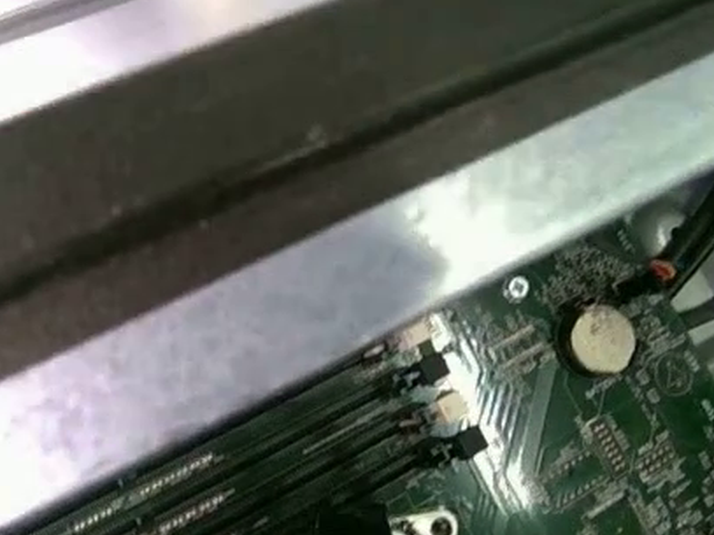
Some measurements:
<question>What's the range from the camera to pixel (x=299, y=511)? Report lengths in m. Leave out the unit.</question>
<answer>0.175</answer>
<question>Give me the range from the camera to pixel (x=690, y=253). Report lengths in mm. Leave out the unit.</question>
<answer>230</answer>
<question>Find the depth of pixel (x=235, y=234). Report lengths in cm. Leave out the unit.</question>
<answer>3.6</answer>
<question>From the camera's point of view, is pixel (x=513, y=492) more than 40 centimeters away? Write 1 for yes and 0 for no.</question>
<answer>0</answer>
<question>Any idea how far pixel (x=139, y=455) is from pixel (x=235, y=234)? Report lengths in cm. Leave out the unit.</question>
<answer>1.2</answer>
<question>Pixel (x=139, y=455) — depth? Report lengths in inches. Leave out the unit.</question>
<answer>1.3</answer>
